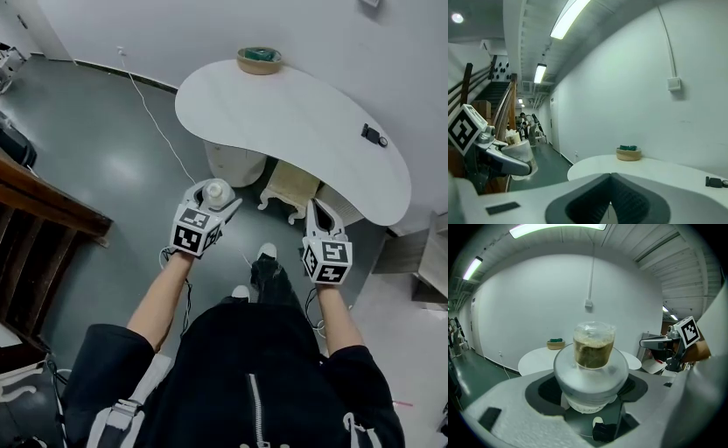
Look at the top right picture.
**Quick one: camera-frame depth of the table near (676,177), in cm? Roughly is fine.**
I'd estimate 37 cm.

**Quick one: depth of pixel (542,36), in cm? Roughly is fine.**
I'd estimate 176 cm.

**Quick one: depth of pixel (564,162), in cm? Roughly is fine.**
I'd estimate 255 cm.

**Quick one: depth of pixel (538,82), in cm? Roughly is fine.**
I'd estimate 322 cm.

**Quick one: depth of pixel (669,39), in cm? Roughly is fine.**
I'd estimate 57 cm.

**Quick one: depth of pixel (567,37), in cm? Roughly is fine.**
I'd estimate 184 cm.

